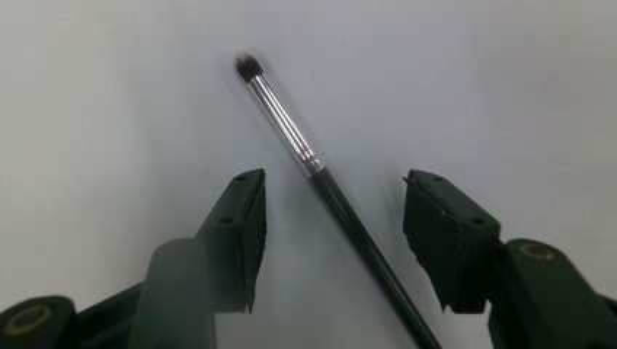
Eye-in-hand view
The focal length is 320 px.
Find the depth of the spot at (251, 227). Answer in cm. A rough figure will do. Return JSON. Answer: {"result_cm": 7}
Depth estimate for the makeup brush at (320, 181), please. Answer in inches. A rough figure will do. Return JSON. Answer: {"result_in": 5}
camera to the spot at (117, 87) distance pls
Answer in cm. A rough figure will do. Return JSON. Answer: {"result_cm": 12}
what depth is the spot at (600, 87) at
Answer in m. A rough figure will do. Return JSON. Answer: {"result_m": 0.11}
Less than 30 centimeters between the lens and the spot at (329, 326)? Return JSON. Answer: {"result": true}
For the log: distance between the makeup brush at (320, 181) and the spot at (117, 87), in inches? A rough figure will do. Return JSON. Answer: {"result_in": 3}
